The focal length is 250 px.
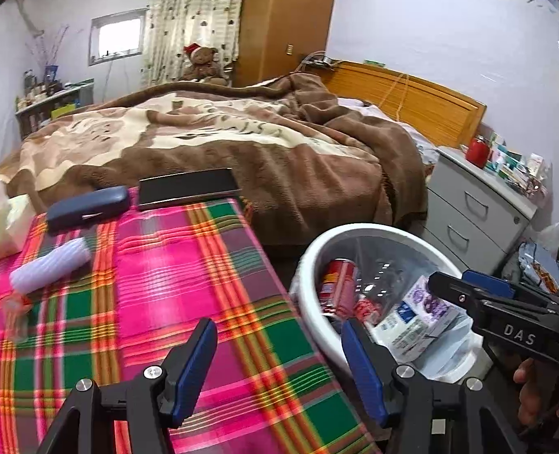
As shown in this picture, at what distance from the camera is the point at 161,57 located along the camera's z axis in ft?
5.877

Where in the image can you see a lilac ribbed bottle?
(51,264)

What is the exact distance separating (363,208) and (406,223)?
0.985 feet

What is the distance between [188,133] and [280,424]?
842 millimetres

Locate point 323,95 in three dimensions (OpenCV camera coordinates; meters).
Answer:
(0.234, -0.718, 1.217)

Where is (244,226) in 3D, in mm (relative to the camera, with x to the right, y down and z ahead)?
(-44, -1, 315)

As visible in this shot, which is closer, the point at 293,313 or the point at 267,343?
the point at 267,343

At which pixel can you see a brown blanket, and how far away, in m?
(242, 141), 0.626 m

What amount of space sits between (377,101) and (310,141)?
0.880 meters

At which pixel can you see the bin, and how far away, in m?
(317, 251), 0.283 m

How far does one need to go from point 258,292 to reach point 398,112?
135.2 cm

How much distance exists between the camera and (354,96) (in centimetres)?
143.4

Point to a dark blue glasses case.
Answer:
(87, 211)

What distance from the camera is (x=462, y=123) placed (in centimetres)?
86.3

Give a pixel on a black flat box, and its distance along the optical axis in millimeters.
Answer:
(187, 186), 361 millimeters

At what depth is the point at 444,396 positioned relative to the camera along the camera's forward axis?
0.056 meters

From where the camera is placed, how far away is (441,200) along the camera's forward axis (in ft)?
2.426

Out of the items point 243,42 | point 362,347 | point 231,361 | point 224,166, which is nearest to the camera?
point 362,347

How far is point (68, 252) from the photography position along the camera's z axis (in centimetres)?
20.3

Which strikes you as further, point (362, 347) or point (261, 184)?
point (261, 184)

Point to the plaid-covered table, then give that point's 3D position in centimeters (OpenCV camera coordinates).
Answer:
(153, 297), at (-12.1, 6.4, 21.1)

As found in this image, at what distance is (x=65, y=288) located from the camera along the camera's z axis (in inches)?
7.70

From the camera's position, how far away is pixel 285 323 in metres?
0.211
